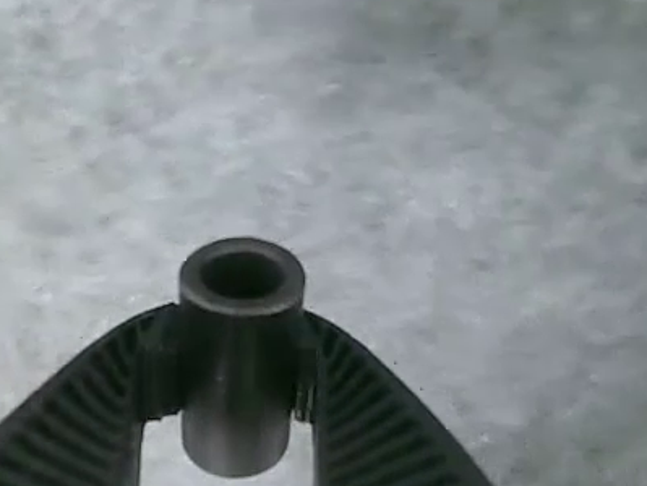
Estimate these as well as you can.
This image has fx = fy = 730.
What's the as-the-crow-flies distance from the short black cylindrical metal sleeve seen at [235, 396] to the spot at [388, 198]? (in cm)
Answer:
10cm
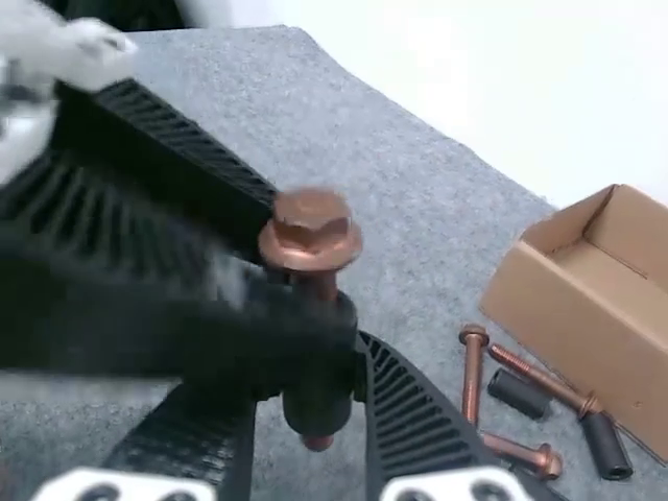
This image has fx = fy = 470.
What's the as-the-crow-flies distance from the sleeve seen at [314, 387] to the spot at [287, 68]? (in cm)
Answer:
58cm
